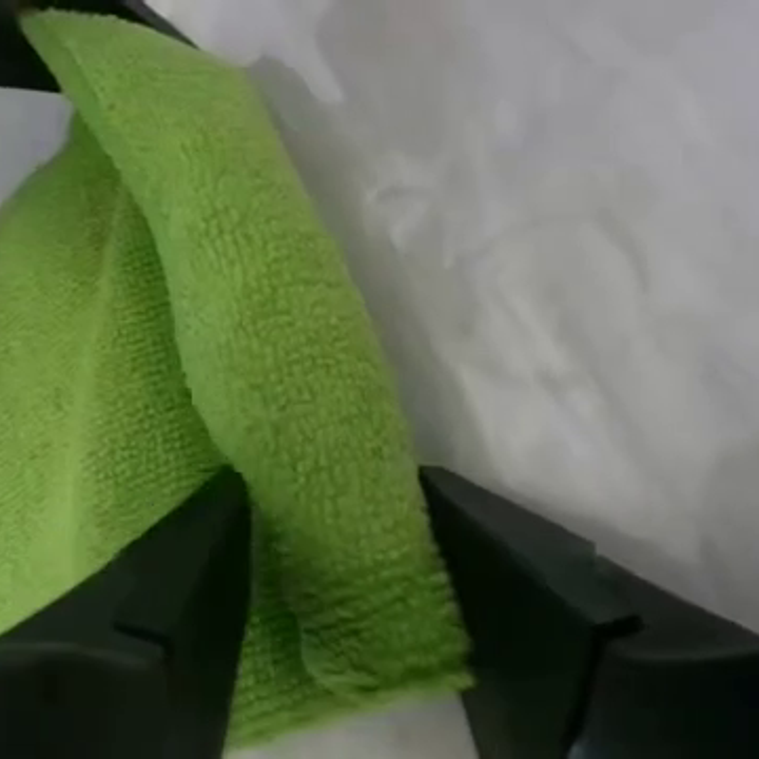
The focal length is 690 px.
- how much do i slide the jaws over and up or down so they're lined up on the towel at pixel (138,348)
Tell me briefly.
- 0.039 meters left and 0.016 meters up, roughly.
- What forward distance along the approach axis separates the fingertips from the towel? Tell me briefly.
- Estimated 0.034 meters.
